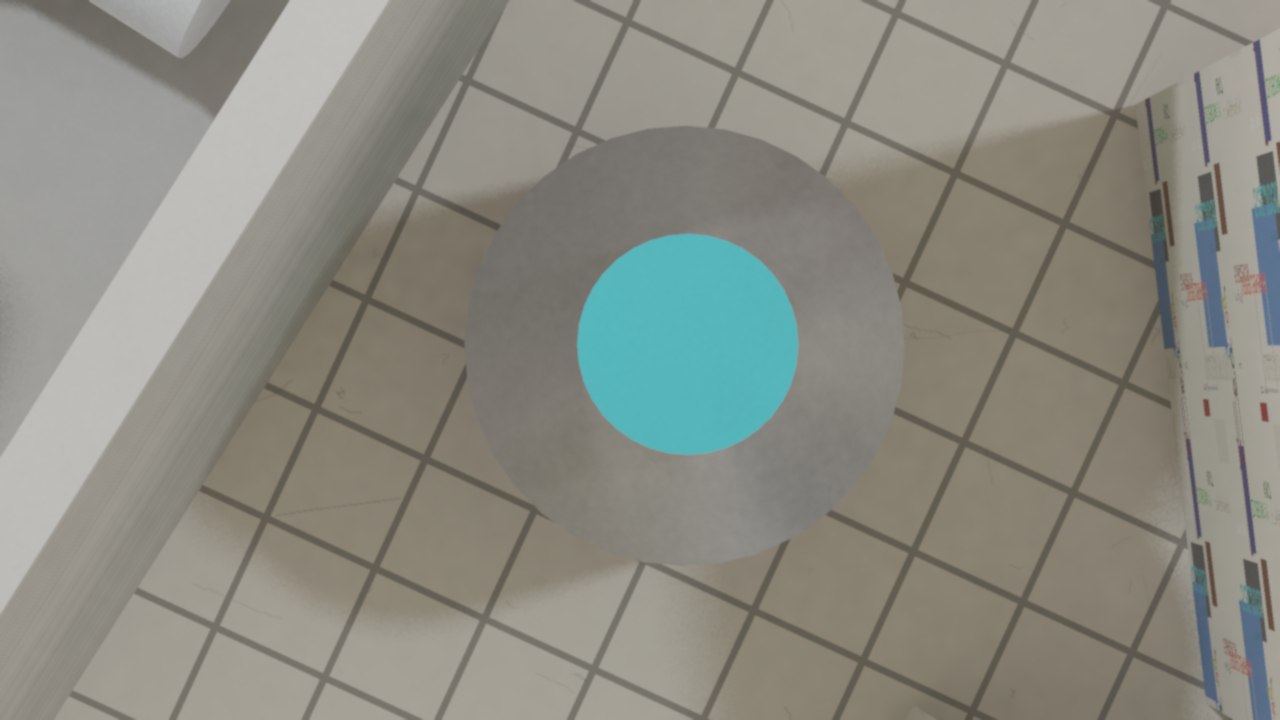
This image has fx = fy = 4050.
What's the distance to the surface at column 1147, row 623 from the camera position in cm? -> 67.9 centimeters
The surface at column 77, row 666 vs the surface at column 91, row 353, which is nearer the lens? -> the surface at column 91, row 353
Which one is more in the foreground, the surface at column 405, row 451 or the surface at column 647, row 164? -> the surface at column 647, row 164
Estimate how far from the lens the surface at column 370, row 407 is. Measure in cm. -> 67.9 centimeters
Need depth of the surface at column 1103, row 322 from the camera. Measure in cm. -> 67.9 centimeters
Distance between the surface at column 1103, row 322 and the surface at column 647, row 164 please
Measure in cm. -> 12.6 centimeters
